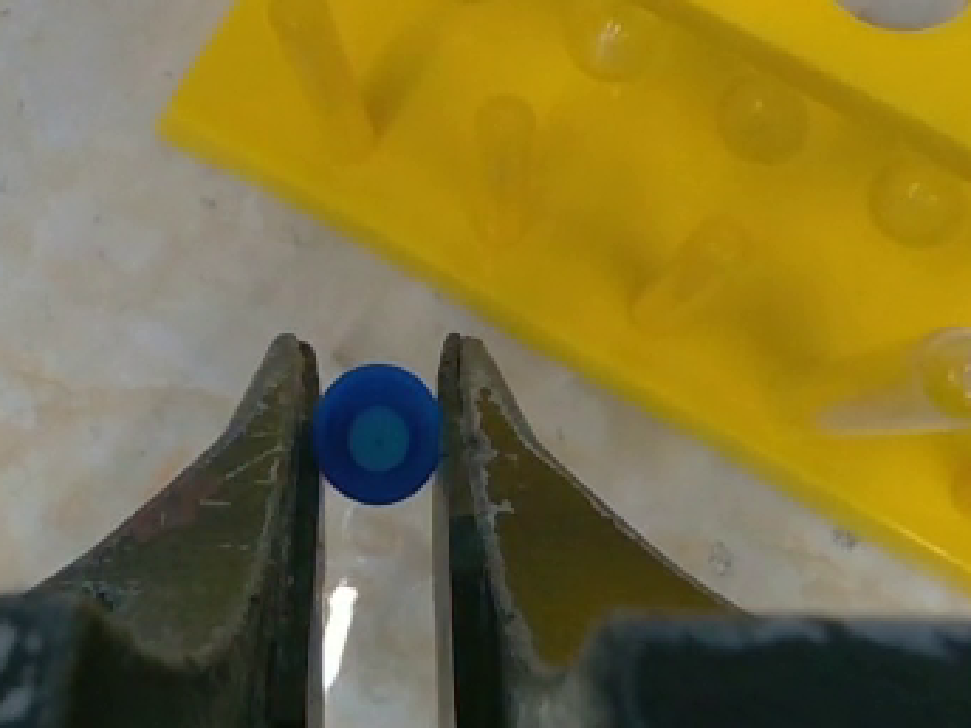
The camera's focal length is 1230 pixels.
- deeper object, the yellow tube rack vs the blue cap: yellow tube rack
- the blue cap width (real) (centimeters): 1.2
